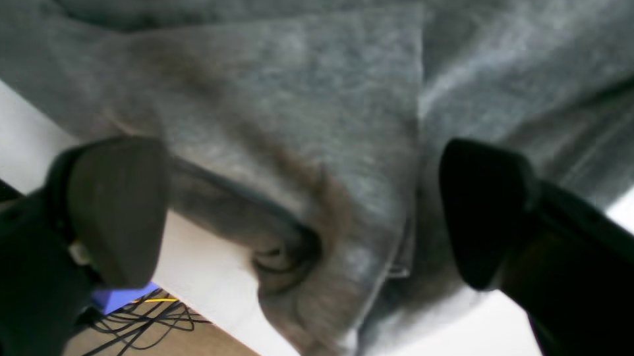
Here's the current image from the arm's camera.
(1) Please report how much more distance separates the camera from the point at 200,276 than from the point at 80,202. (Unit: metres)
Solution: 0.123
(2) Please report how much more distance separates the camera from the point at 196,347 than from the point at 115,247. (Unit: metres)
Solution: 1.031
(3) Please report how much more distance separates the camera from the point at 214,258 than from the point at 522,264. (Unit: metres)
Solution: 0.113
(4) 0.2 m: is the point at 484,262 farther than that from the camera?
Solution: no
